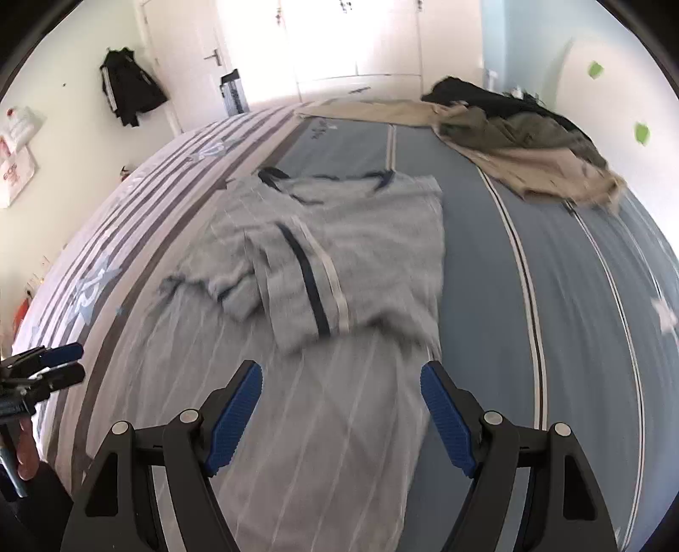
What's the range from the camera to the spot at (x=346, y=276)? Estimated at 260 mm.
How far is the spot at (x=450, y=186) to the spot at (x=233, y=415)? 434 mm
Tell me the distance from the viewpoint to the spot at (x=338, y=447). It's roughly 182 mm from the lens.
